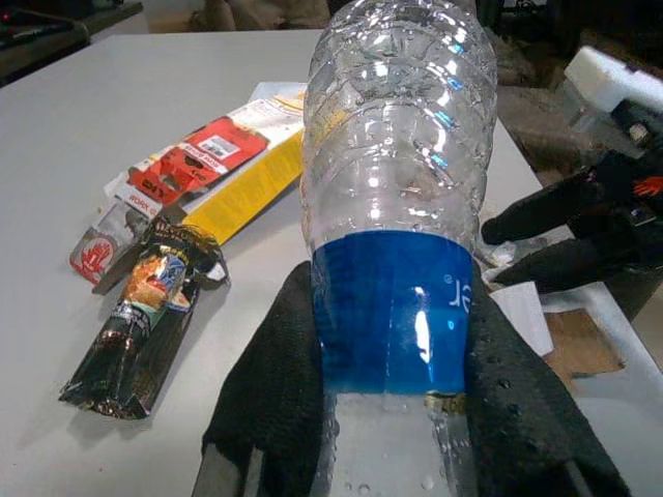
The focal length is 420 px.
deeper object, the dark snack wrapper at (118,378) vs the blue label at (392,290): the dark snack wrapper
width (the blue label at (392,290)): 1 inch
